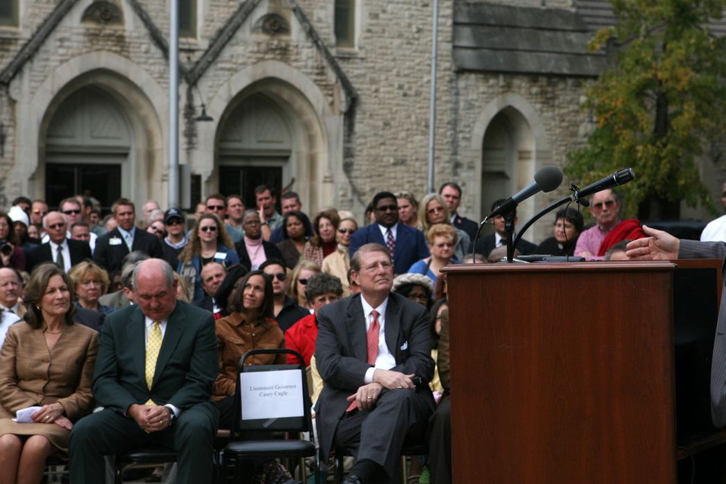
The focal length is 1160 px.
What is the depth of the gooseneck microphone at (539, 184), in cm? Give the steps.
Edge pixels: (487, 216), (563, 178)
Real size parallel to the image plane ≈ 34.1 cm
Size in the image = √((563 - 487)² + (216 - 178)²) = 85 px
Depth = focal length × real size / size in the image = 1160 × 34.1 / 85 = 465.4 cm
